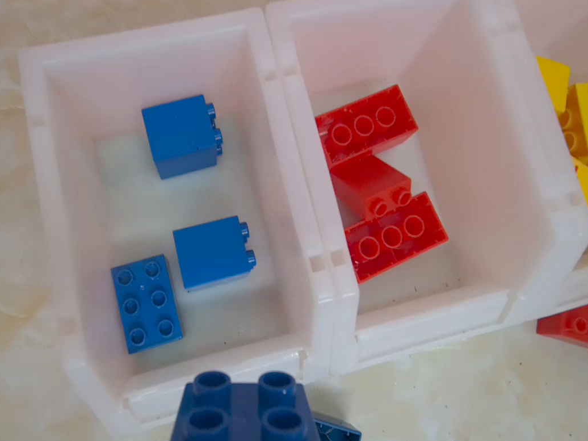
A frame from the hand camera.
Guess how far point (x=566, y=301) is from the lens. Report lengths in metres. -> 0.239 meters
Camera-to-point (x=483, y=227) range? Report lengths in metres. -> 0.238 meters
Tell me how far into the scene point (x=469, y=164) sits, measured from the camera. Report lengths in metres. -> 0.239 meters
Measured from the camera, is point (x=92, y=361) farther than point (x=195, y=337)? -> nope
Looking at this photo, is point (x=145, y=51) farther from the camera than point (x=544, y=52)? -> nope
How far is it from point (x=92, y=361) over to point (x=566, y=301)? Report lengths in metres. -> 0.257 meters
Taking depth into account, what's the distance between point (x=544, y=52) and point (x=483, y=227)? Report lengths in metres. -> 0.155 meters
